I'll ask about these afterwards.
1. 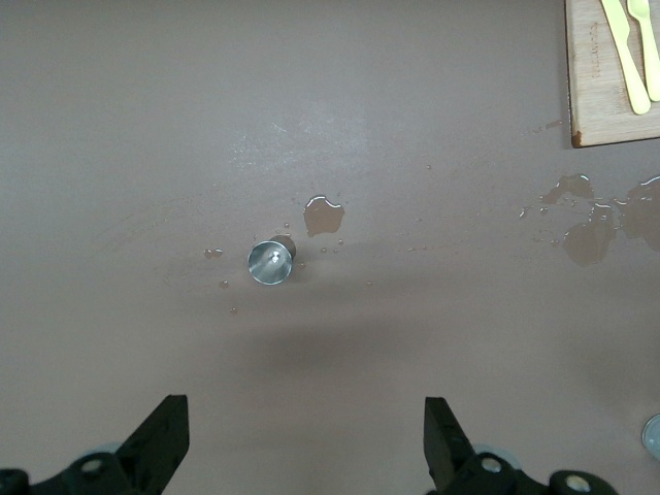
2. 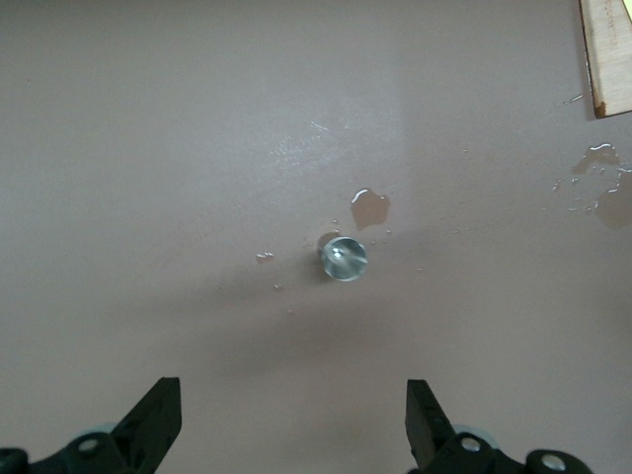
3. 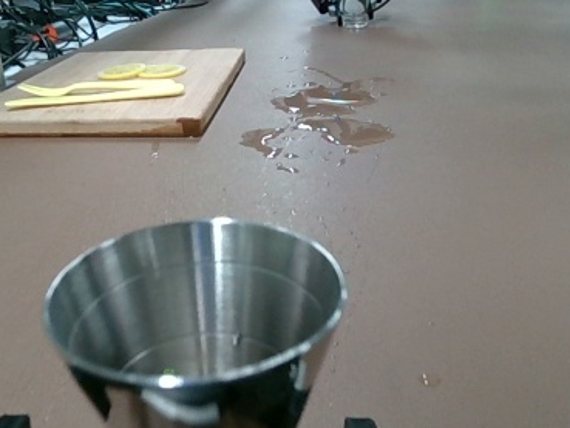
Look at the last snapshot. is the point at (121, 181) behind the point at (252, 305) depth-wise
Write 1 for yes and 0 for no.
1

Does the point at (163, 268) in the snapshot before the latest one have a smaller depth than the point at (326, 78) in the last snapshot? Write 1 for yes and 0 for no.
1

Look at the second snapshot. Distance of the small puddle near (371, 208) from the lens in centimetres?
Around 52.7cm

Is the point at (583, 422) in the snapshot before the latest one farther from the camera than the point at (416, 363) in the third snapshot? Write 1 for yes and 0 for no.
1

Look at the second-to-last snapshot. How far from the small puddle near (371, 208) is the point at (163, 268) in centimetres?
Around 29.2cm

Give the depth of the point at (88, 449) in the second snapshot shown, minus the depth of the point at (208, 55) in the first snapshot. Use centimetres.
-41.0cm

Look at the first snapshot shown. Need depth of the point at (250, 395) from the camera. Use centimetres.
Around 57.3cm

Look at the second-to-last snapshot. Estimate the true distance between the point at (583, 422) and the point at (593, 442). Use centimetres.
Around 4.1cm

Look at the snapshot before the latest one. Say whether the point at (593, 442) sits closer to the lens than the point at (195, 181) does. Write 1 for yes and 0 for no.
0

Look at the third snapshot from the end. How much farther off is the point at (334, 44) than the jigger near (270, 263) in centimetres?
Around 8.0cm

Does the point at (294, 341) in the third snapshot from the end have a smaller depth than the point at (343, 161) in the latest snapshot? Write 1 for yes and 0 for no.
0

